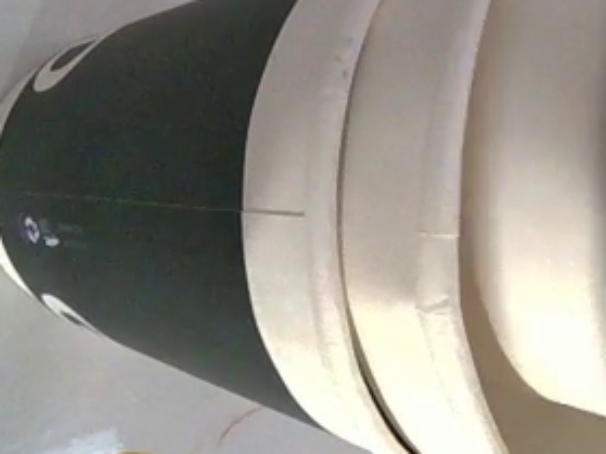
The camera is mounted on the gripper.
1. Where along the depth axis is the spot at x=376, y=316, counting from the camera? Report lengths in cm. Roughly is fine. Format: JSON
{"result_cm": 9}
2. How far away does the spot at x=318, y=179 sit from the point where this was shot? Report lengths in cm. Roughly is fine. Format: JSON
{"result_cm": 9}
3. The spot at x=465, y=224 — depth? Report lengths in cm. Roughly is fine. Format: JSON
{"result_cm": 9}
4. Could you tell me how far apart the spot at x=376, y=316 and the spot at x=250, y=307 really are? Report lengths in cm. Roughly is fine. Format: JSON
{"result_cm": 2}
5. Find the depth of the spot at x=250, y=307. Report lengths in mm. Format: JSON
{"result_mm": 107}
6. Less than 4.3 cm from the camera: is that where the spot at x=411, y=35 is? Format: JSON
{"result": false}
